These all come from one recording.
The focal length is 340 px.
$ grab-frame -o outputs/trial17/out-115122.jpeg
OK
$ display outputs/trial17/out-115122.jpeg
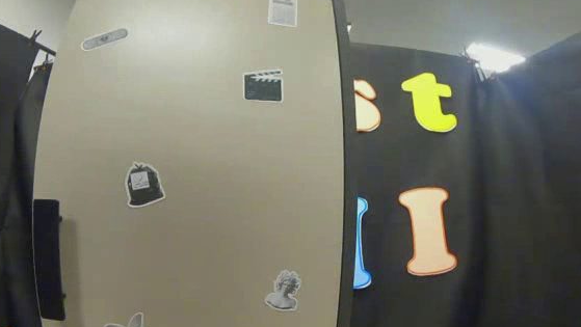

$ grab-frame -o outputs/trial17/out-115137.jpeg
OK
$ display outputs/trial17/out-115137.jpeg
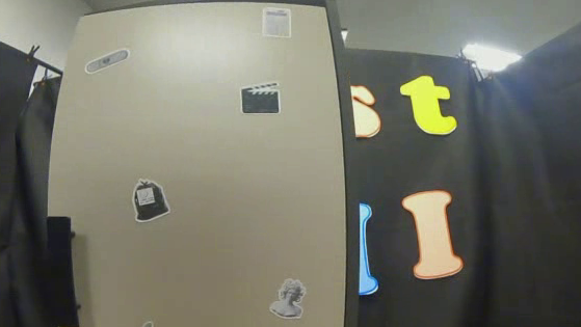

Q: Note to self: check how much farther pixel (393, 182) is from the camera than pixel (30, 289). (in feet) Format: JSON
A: {"result_ft": 1.3}
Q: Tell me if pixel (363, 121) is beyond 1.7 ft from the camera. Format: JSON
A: {"result": true}
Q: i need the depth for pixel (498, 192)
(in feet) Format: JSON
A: {"result_ft": 3.3}
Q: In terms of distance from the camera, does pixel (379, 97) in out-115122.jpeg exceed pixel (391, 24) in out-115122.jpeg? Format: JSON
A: {"result": false}
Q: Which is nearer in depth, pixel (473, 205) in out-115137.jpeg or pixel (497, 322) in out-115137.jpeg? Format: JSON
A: {"result": "pixel (497, 322) in out-115137.jpeg"}
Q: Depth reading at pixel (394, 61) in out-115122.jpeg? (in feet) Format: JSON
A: {"result_ft": 4.4}
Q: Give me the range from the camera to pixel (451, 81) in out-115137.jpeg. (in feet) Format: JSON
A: {"result_ft": 4.4}
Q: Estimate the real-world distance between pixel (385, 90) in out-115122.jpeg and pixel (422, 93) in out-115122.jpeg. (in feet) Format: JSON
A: {"result_ft": 0.5}
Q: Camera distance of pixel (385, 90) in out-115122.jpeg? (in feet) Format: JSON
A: {"result_ft": 4.1}
